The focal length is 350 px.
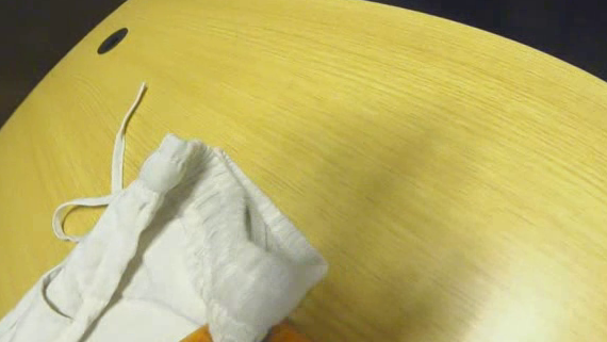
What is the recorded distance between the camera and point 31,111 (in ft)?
1.224

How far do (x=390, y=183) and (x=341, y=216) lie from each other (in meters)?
0.032

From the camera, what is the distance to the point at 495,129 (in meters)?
0.169

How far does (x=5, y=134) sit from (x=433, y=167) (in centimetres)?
55.7

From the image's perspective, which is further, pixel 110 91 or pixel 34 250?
pixel 110 91

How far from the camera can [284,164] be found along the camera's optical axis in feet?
0.646

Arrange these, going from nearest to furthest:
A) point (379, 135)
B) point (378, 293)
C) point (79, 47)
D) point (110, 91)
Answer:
point (378, 293) < point (379, 135) < point (110, 91) < point (79, 47)

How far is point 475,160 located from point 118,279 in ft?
0.668

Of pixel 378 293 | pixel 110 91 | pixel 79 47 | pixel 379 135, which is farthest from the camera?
pixel 79 47

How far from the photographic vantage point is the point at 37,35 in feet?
1.208

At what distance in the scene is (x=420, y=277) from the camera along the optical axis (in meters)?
0.141

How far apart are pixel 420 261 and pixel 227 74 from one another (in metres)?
0.215

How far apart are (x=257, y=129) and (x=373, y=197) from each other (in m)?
0.094

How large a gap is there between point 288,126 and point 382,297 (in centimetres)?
12.8

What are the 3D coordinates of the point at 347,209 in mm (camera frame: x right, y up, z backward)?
(23, -22, -170)

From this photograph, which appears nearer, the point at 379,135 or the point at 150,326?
the point at 150,326

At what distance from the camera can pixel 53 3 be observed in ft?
1.180

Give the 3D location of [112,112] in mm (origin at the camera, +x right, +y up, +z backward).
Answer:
(-186, 68, -295)

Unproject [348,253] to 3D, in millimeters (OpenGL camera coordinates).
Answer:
(22, -43, -157)

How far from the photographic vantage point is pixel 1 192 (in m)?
0.299

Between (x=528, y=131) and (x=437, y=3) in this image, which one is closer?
(x=528, y=131)

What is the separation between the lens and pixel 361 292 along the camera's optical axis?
0.145m

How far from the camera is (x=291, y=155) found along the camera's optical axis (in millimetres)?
200
